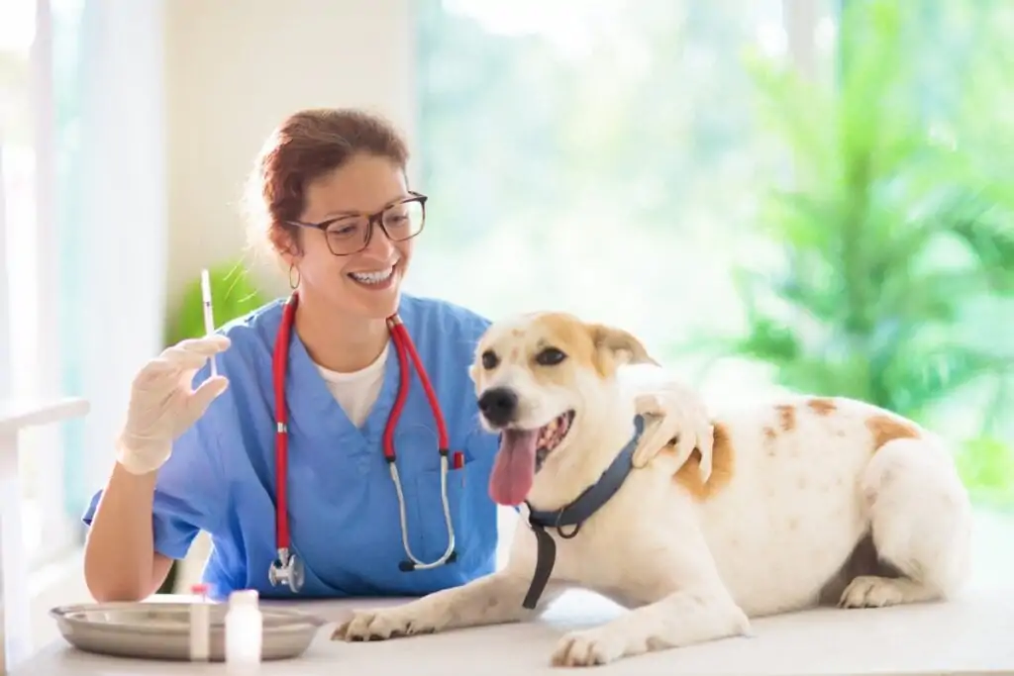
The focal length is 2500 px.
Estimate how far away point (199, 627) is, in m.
2.210
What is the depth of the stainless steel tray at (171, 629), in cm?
222.7
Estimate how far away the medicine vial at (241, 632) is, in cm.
216.7
